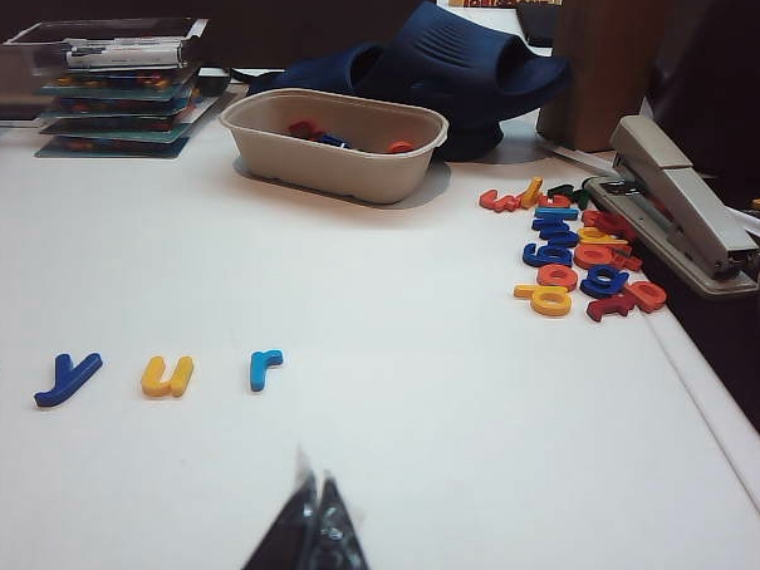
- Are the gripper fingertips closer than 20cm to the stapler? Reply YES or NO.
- NO.
